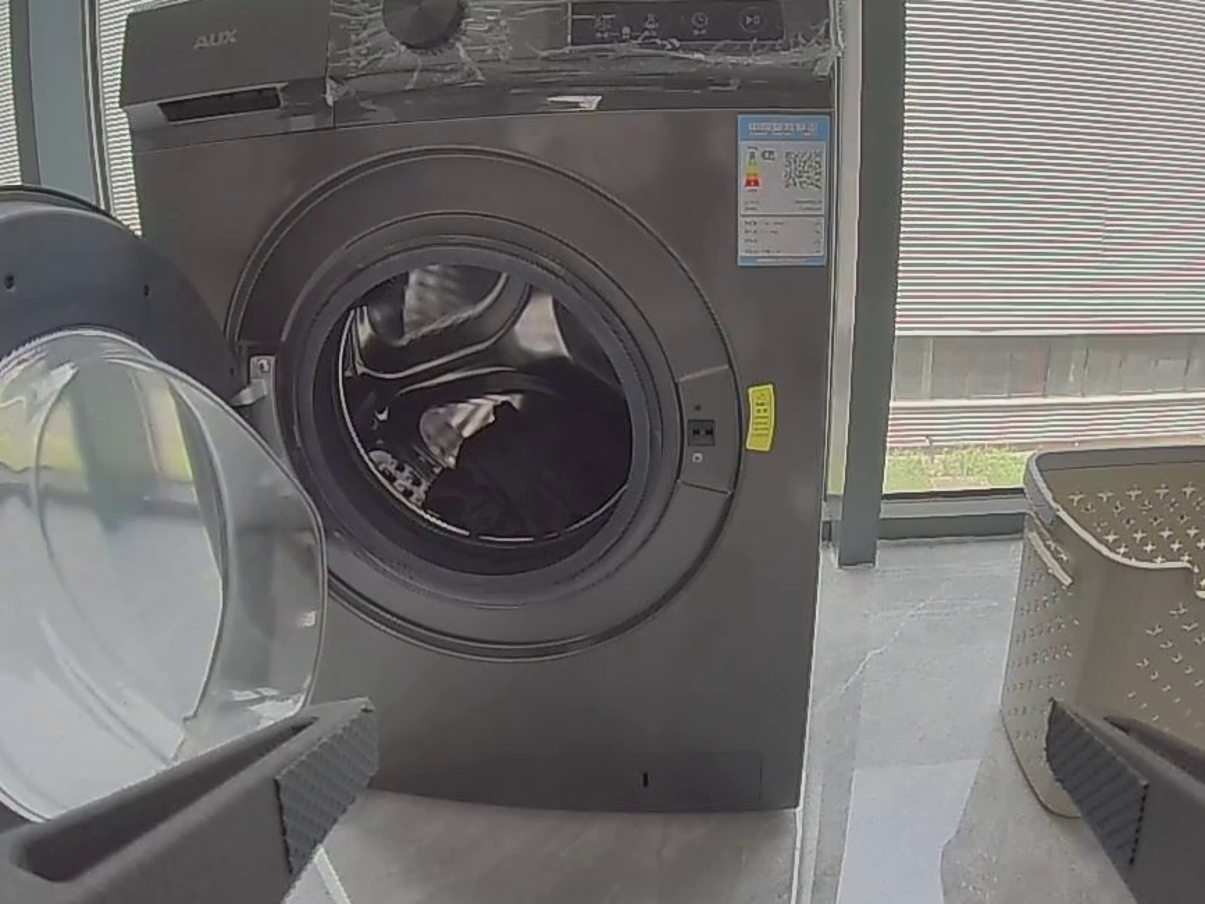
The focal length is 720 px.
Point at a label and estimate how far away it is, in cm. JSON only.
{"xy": [779, 149], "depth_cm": 50.2}
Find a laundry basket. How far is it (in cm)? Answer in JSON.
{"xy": [1195, 580], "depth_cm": 54.1}
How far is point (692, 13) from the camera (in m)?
0.47
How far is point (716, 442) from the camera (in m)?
0.57
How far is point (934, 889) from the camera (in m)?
0.59
